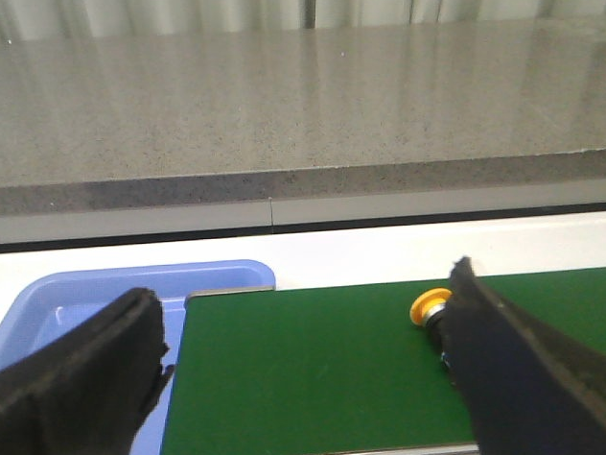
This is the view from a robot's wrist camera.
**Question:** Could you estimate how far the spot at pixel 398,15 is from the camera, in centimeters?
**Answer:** Depth: 104.9 cm.

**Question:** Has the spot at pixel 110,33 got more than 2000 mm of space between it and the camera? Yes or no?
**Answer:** No.

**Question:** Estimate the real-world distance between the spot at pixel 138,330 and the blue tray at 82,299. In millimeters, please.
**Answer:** About 458 mm.

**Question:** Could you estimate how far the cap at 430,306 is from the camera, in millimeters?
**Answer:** Its depth is about 374 mm.

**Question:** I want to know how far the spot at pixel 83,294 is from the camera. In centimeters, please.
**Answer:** Depth: 50.2 cm.

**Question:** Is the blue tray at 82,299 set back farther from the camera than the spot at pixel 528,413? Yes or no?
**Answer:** Yes.

